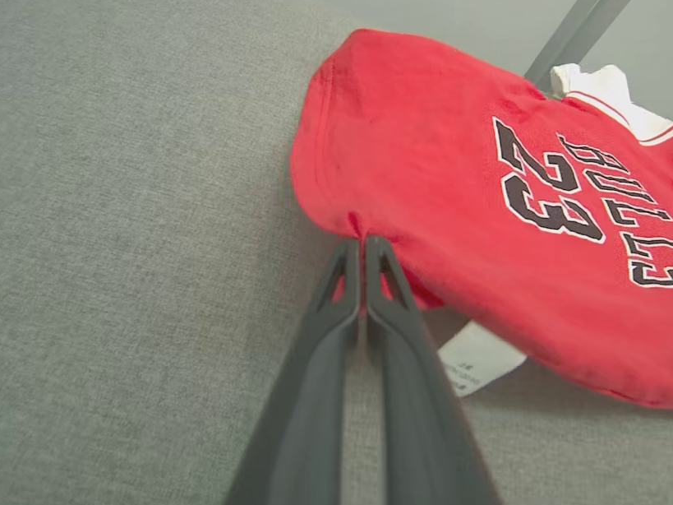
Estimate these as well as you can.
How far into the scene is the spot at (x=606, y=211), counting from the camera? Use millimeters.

256

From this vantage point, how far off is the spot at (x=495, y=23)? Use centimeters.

62.8

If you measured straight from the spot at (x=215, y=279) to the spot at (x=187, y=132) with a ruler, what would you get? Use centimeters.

9.3

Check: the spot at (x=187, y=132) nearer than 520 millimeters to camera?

yes

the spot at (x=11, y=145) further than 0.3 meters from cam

no

